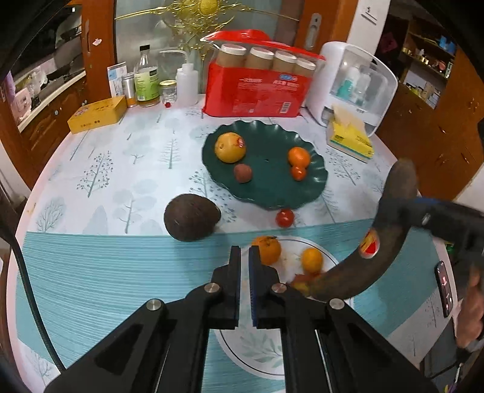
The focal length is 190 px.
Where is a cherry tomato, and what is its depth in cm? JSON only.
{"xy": [285, 218], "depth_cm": 26.2}
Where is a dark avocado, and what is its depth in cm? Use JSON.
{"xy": [191, 217], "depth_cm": 19.9}
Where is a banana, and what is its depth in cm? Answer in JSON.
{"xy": [390, 230], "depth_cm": 9.8}
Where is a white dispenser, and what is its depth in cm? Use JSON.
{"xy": [354, 88], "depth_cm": 43.3}
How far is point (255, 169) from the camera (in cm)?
33.4
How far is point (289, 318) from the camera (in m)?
0.061
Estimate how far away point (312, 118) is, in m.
0.532
